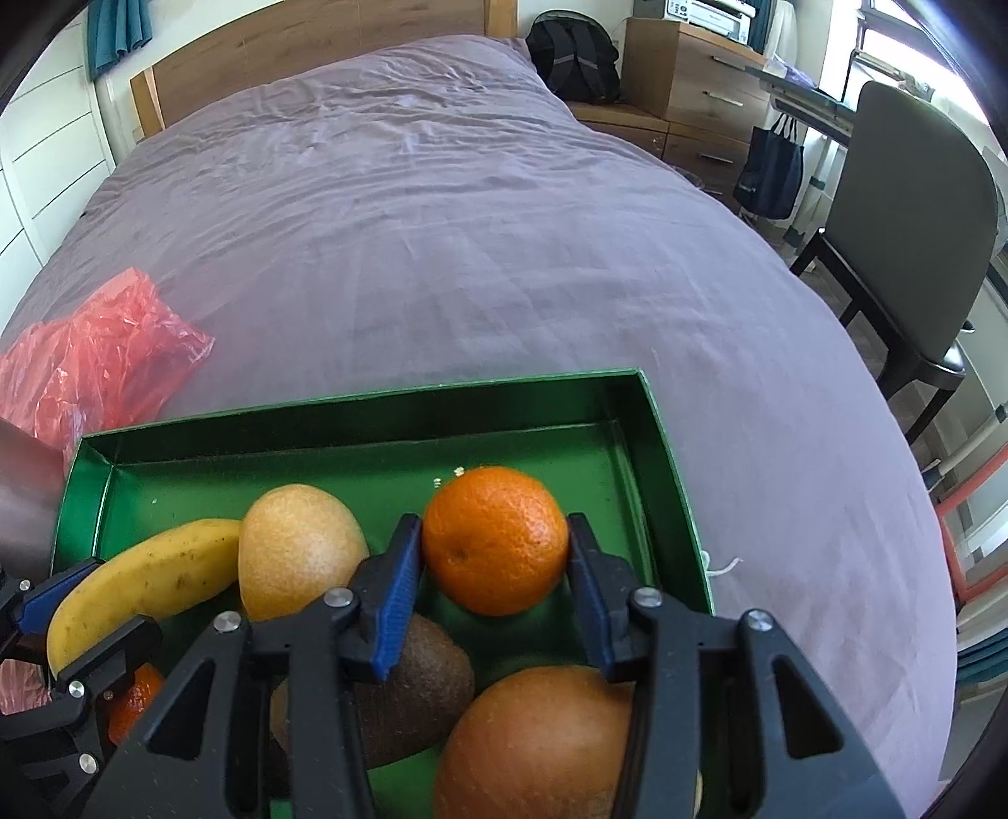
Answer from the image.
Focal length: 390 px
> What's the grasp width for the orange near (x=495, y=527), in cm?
4.1 centimeters.
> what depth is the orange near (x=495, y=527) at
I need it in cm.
9.8 centimeters.
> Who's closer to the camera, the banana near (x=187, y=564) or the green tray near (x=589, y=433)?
The banana.
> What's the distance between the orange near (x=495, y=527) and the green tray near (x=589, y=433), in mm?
73 millimeters.
